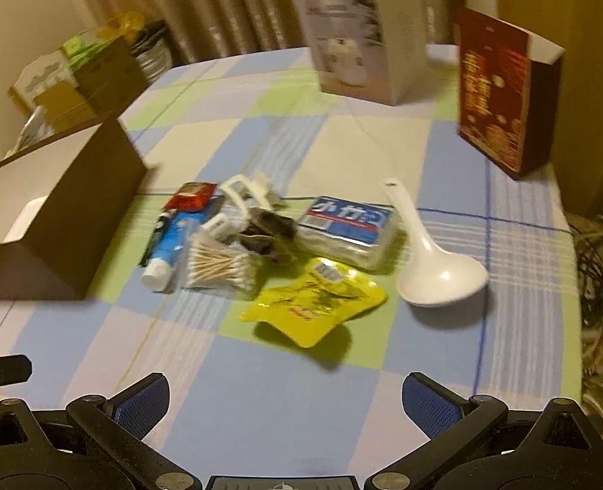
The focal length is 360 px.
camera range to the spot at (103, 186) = 43.9 cm
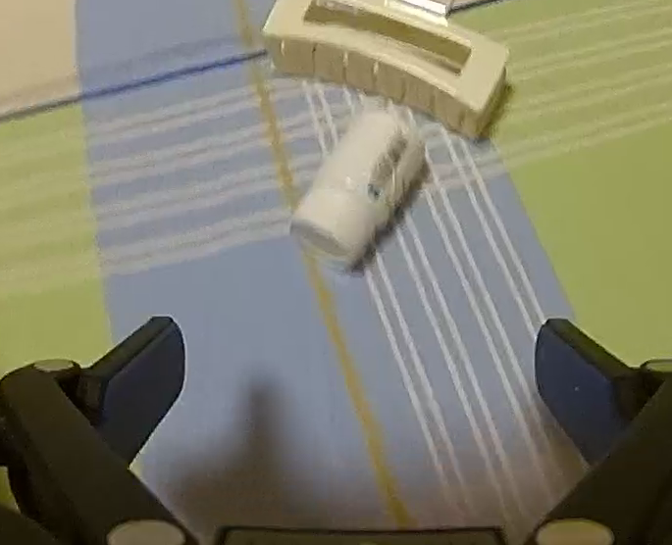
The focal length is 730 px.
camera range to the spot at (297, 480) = 21.3 cm
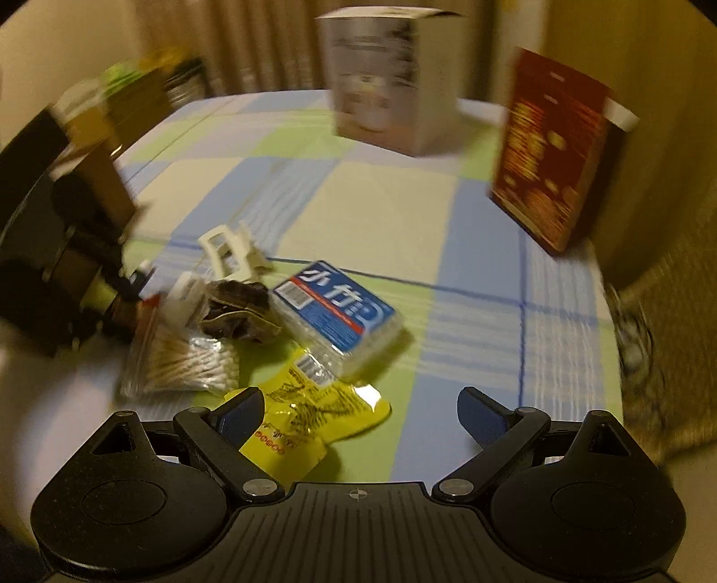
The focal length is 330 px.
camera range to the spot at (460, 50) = 32.9 cm
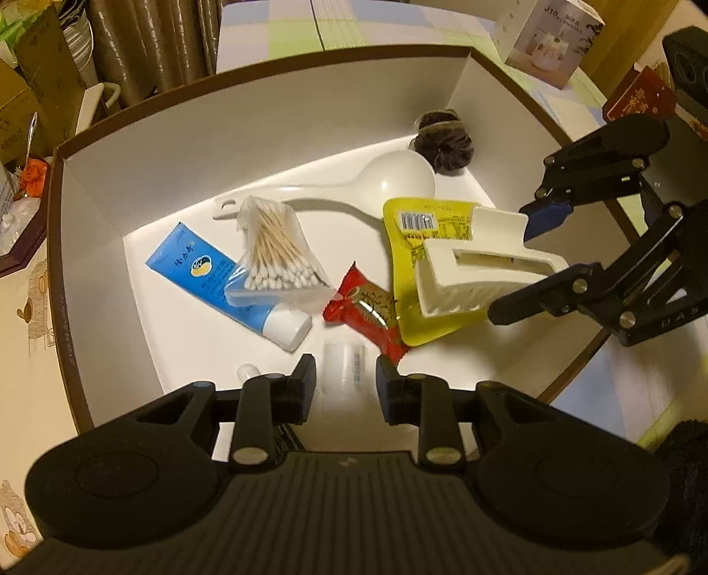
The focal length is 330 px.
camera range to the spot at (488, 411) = 7.7 cm
